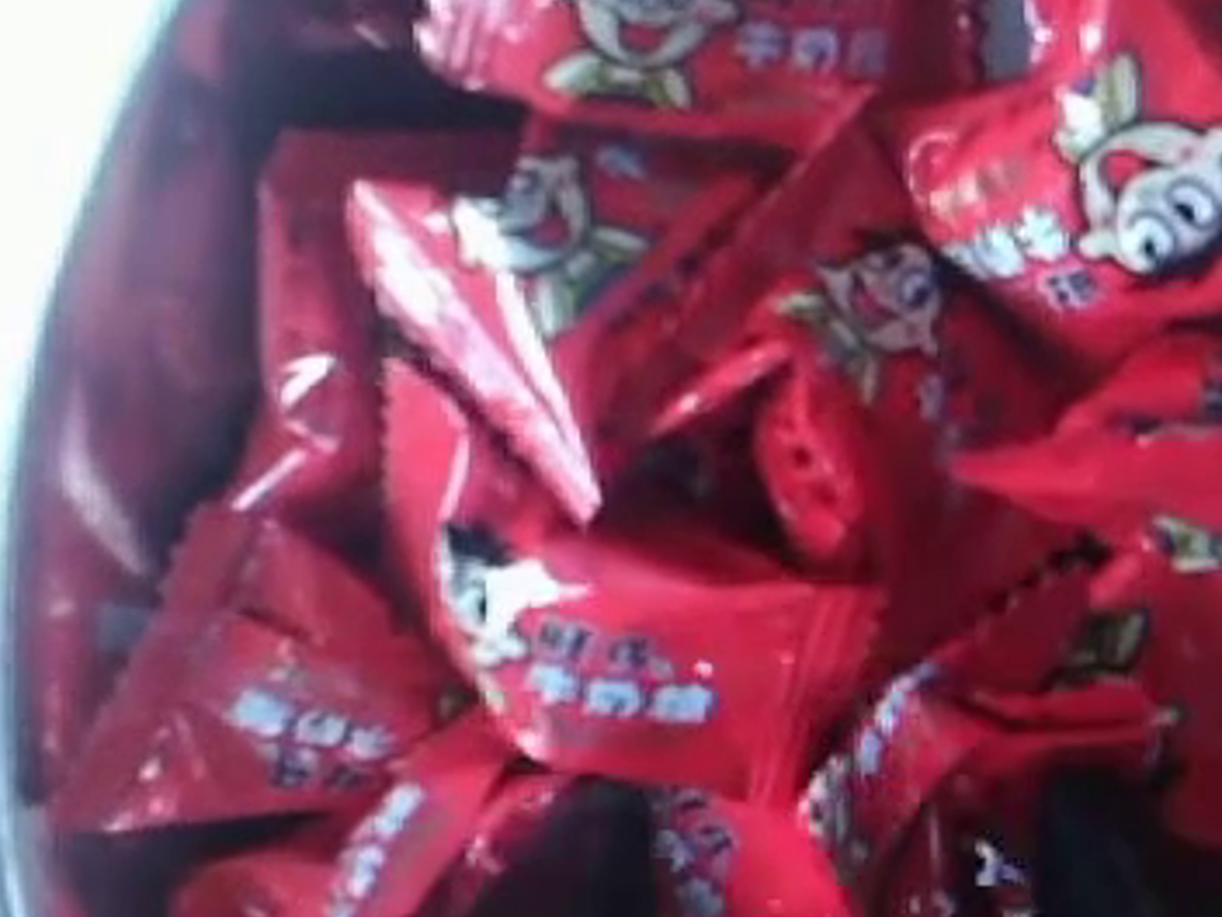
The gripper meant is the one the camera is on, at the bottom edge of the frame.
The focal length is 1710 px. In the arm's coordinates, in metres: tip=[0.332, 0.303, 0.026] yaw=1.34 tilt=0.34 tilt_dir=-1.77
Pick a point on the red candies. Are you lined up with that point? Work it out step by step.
Red candies: at (1143, 178)
Going straight down, the gripper lands at: (883, 848)
Gap right in the image ≈ 0.013 m
Gap up in the image ≈ 0.049 m
Image right, in the arm's axes = (cos(yaw), sin(yaw)) = (cos(1.34), sin(1.34)) = (0.229, 0.973)
Image up, in the arm's axes = (-sin(yaw), cos(yaw)) = (-0.973, 0.229)
Move = gap right * image right + gap up * image up = 0.013 * (0.229, 0.973) + 0.049 * (-0.973, 0.229) = (-0.045, 0.024) m
Goal = tip + move = (0.332, 0.303) + (-0.045, 0.024) = (0.287, 0.327) m
Length of the move = sqrt((-0.045)^2 + 0.024^2) = 0.051 m
Lined up (within 0.02 m)? 0.051 >= 0.02, so no
